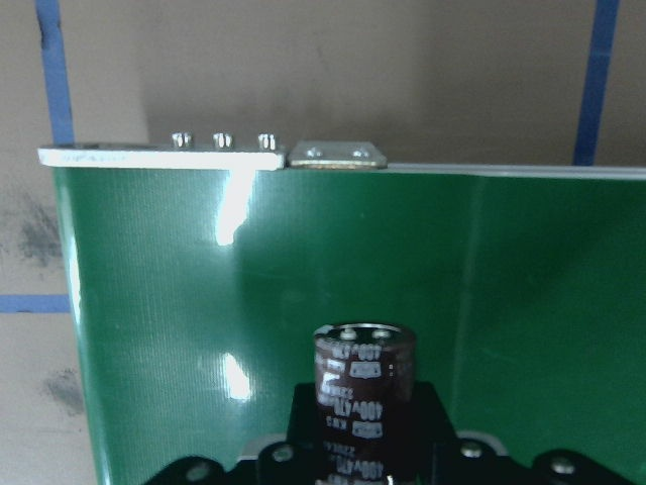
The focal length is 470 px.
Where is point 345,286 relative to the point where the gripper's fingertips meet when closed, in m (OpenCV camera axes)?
(-0.005, -0.043, 0.006)

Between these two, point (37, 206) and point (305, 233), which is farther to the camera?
point (37, 206)

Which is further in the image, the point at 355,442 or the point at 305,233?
the point at 305,233

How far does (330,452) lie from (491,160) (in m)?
0.152

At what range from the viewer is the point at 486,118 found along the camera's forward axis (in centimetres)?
21.4

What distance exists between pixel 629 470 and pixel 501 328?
8.3cm

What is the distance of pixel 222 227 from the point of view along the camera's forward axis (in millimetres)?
160

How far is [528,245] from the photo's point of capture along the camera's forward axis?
6.37 inches

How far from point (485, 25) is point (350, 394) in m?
0.167

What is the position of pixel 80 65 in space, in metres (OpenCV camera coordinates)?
(-0.111, -0.079, 0.210)

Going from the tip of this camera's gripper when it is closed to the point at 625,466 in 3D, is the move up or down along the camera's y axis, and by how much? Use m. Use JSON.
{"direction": "down", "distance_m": 0.031}

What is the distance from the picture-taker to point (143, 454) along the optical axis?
185 millimetres

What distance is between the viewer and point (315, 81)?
0.690ft

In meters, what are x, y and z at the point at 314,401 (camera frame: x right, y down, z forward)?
(-0.004, 0.049, 0.143)

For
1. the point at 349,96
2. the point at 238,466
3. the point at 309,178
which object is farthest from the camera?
the point at 349,96

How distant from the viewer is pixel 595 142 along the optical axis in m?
0.216

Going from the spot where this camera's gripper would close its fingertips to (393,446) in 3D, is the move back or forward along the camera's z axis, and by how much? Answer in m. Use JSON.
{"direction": "back", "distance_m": 0.030}

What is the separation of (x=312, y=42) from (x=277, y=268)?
0.106 m

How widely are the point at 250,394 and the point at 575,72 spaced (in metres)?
0.196

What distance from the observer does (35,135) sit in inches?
8.60

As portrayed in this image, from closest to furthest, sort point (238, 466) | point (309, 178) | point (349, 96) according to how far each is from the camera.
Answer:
point (238, 466) < point (309, 178) < point (349, 96)

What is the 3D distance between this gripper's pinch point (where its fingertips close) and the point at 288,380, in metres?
0.032

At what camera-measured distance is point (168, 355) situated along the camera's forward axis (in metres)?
0.174

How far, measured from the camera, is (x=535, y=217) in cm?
15.9

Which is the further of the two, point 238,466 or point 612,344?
point 612,344

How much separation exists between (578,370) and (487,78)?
12.8 cm

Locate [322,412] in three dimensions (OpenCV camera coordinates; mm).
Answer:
(-1, 49, 135)
